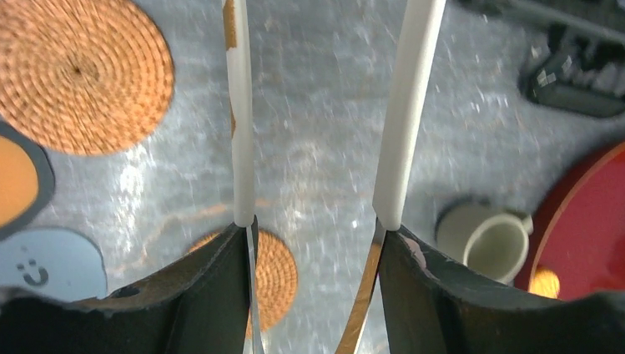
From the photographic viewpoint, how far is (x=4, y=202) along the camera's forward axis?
0.778ft

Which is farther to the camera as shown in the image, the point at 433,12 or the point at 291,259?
the point at 291,259

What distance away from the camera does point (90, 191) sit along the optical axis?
0.251 metres

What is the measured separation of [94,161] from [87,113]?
34mm

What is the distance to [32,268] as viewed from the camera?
9.94 inches

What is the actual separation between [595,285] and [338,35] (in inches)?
17.17

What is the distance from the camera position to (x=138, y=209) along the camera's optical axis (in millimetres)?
262

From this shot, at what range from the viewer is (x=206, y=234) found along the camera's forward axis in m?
0.282

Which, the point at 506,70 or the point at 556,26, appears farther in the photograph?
the point at 506,70

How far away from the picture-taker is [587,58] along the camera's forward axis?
1.021 feet

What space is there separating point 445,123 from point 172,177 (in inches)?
9.04

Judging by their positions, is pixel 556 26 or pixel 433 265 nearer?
pixel 433 265

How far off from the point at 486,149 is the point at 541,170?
7.9cm

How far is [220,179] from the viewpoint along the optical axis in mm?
274

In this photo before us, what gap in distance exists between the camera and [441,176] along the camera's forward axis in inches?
12.93

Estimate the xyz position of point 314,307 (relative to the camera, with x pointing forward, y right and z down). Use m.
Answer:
(0.327, 0.002, 0.118)

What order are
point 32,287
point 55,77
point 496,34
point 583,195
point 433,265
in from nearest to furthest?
1. point 433,265
2. point 55,77
3. point 32,287
4. point 496,34
5. point 583,195

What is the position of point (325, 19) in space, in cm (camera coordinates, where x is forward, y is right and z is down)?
(26.4, 1.0, -11.6)

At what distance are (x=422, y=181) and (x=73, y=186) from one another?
0.274 meters

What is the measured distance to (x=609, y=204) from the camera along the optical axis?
0.400 metres

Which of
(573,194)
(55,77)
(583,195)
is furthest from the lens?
(583,195)

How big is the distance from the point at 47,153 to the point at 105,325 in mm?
243

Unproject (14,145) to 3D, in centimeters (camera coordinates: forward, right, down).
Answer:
(23.1, -18.9, -2.0)
